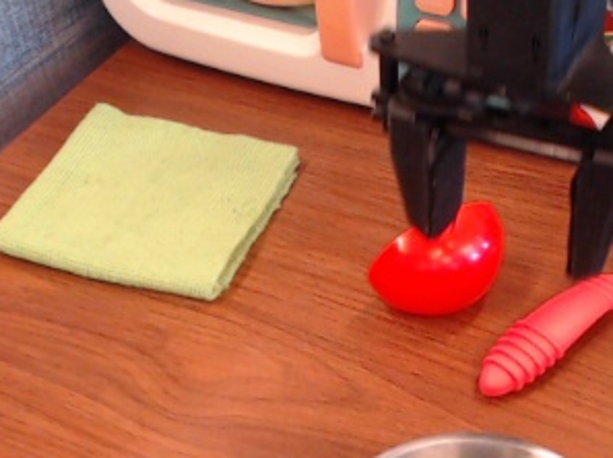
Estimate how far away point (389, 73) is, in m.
0.404
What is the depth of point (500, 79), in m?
0.375
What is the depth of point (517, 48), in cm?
36.5
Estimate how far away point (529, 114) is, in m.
0.395
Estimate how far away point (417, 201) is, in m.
0.419
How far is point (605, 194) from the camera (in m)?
0.379
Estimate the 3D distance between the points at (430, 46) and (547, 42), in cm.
4.7
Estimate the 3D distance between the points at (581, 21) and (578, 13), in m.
0.005
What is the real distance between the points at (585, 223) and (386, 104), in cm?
7.7
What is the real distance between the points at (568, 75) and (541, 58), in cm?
1.7
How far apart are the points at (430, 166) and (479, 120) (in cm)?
2.3
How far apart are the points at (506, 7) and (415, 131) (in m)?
0.055
